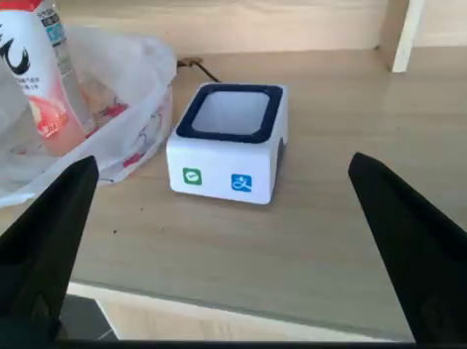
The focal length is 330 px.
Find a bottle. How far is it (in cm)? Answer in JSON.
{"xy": [26, 30], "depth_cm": 29.8}
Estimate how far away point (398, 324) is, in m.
0.21
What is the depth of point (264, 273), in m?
0.25
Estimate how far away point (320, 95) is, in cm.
44.6
